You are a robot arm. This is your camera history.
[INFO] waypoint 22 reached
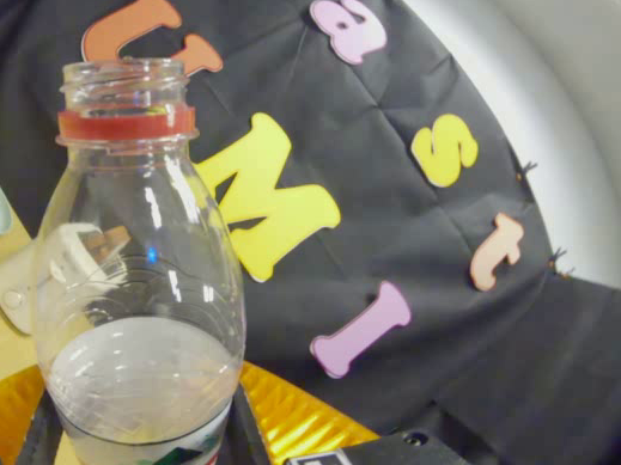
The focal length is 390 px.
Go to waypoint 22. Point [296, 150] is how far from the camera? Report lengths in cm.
96.7cm, roughly.
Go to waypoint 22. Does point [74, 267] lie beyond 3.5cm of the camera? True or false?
true
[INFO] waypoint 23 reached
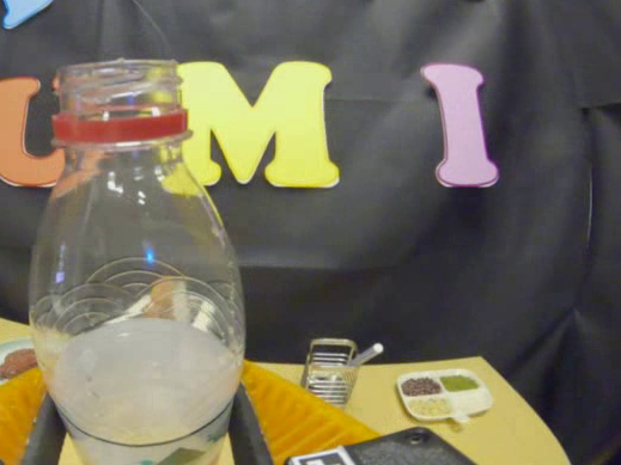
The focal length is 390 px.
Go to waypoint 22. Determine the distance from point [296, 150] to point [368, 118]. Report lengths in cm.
It's about 25.5cm.
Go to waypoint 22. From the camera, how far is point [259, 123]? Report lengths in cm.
Roughly 93.3cm.
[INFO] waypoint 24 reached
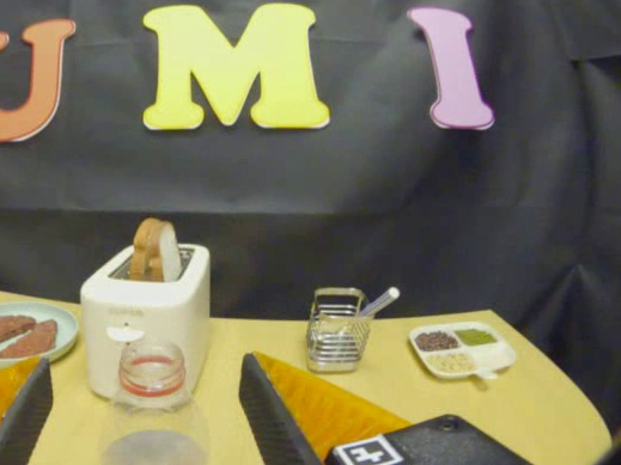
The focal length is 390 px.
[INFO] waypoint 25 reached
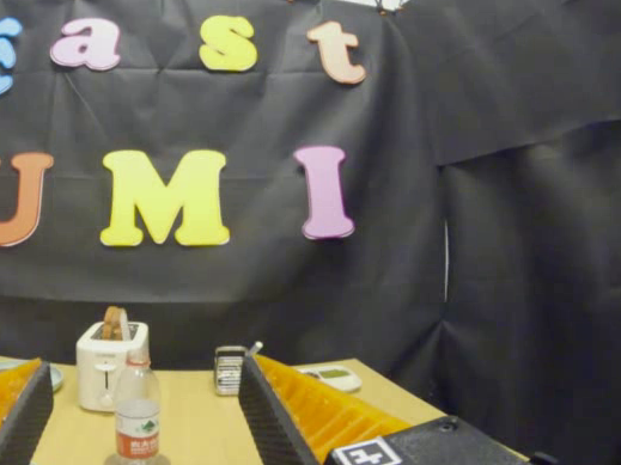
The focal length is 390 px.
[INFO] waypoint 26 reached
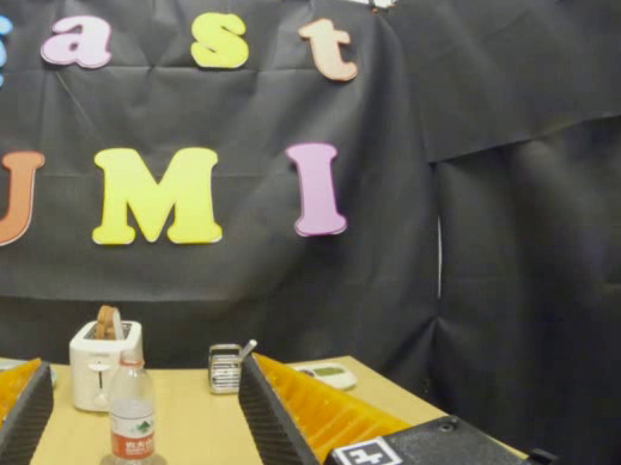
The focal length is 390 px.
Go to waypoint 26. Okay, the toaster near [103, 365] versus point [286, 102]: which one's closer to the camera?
The closer one is the toaster near [103, 365].
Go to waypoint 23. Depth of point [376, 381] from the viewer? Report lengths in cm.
62.3cm from the camera.
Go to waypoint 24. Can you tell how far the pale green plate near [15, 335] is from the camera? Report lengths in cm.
It's about 44.5cm away.
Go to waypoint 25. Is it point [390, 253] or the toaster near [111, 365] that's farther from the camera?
The farther one is point [390, 253].
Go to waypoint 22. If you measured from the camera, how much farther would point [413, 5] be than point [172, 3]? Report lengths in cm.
That's about 32.0cm.
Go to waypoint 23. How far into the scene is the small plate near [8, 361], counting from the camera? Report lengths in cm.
The small plate near [8, 361] sits about 47.8cm away.
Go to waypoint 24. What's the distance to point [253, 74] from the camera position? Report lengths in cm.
Around 66.4cm.
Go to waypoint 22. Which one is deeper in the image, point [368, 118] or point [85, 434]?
Point [368, 118] is deeper.
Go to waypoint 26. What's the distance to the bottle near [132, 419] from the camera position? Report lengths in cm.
Estimated at 41.9cm.
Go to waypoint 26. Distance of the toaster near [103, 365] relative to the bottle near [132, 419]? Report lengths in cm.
Best guess: 22.9cm.
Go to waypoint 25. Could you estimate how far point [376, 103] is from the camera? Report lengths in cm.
Depth: 121.1cm.
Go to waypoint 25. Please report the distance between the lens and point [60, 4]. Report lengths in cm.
Roughly 98.5cm from the viewpoint.
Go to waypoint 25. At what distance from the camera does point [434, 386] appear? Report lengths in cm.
It's roughly 117.2cm from the lens.
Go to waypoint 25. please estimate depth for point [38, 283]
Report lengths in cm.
Looks like 85.7cm.
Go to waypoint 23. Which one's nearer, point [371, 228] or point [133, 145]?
I'd say point [133, 145].
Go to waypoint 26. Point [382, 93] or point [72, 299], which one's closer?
Point [72, 299] is nearer the lens.
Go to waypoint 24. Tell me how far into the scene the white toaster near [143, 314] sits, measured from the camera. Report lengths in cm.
About 36.6cm.
